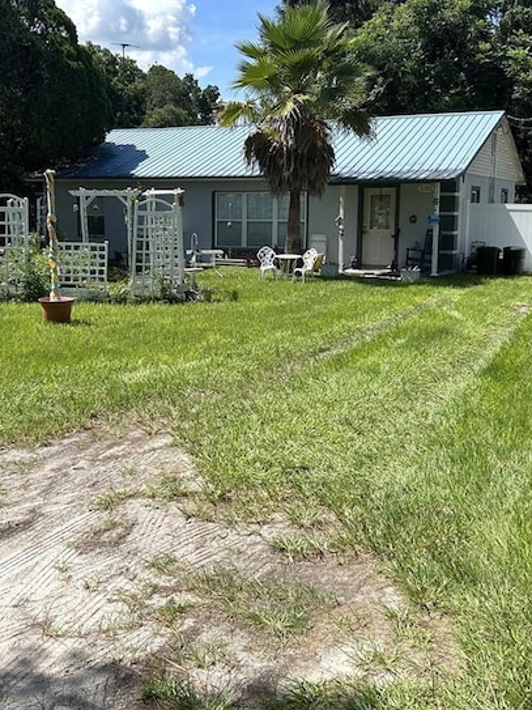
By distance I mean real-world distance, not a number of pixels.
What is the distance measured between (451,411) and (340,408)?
80 cm

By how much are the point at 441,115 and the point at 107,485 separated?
58.6 feet

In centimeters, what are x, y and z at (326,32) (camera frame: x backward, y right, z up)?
(-1538, 126, 675)

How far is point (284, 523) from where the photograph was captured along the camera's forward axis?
12.3 feet

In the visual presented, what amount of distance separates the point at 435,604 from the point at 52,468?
8.06ft

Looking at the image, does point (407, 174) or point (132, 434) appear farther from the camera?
point (407, 174)

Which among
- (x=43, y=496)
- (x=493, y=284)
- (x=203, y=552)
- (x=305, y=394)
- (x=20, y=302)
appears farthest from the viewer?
(x=493, y=284)

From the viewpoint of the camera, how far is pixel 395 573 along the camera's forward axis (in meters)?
3.26

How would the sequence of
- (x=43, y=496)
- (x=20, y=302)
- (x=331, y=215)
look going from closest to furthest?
1. (x=43, y=496)
2. (x=20, y=302)
3. (x=331, y=215)

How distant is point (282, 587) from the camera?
3172 mm

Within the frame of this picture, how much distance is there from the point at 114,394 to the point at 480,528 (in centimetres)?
338

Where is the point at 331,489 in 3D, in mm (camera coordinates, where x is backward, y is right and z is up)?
(-4131, 347, -720)

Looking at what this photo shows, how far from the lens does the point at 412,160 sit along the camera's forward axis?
17.7 meters

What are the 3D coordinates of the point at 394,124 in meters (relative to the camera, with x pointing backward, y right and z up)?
(-20.04, 3.43, 6.18)

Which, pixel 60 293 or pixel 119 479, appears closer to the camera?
pixel 119 479

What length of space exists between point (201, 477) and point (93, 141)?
19781 mm

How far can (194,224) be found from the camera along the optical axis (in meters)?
20.1

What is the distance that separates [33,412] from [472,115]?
1674 cm

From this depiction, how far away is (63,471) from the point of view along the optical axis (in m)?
4.47

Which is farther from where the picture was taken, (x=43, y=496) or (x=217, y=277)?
(x=217, y=277)

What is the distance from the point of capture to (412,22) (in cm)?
2617

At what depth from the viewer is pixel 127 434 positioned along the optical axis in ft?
16.9

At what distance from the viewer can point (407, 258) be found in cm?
1775
